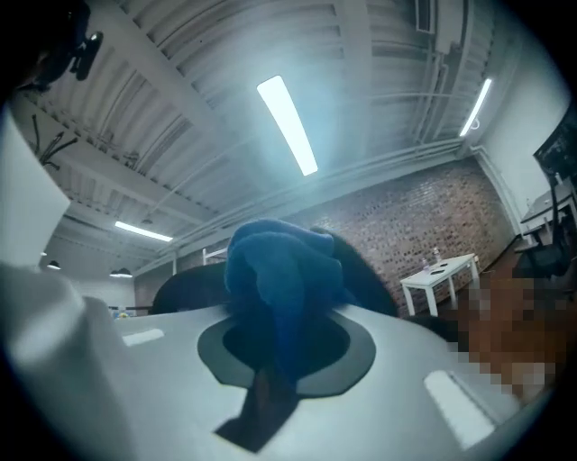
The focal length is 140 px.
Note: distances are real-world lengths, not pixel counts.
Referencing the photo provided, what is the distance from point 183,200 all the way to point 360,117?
3142mm

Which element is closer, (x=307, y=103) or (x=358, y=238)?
(x=307, y=103)

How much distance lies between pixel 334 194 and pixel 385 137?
53.59 inches

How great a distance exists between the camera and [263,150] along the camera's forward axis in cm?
177.9

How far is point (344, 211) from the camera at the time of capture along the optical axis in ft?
7.220

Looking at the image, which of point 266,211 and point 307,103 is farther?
point 266,211

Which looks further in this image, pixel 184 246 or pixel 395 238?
pixel 184 246

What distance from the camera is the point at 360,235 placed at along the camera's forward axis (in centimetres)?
200.9

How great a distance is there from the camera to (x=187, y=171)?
1.723m

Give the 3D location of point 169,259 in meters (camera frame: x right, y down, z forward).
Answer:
(-3.801, 0.979, 3.413)

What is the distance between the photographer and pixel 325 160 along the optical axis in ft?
7.154

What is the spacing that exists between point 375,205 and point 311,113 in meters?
1.691

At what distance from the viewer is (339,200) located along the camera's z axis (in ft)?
7.494

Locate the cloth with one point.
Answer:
[284,271]

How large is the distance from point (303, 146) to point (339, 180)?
43.41 inches

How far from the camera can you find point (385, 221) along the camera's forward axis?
1.923 meters

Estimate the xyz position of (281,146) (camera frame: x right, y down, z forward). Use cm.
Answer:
(-11.3, -118.5, 177.6)

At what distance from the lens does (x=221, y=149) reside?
135.7 cm
